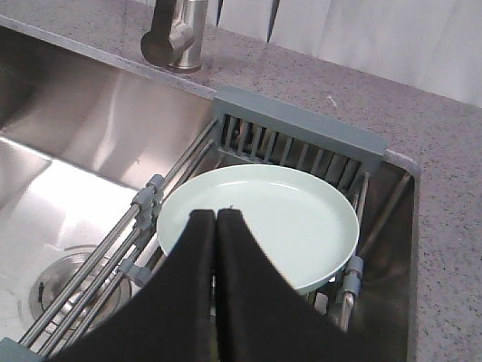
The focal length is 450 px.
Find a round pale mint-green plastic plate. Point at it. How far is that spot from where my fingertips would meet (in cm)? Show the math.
Where the fingertips would meet: pixel (217, 241), depth: about 12.0 cm
Round pale mint-green plastic plate: pixel (302, 221), depth: about 43.6 cm
Forward = object depth - fingertip depth = 43.6 - 12.0 = 31.6 cm
Right of the fingertips: about 8.2 cm
Down from the fingertips: about 5.9 cm
Straight-line distance = sqrt(forward^2 + right^2 + down^2) = sqrt(31.6^2 + 8.2^2 + 5.9^2) = 33.2 cm
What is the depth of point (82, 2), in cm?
66.5
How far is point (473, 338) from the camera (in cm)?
30.6
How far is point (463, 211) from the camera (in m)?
0.410
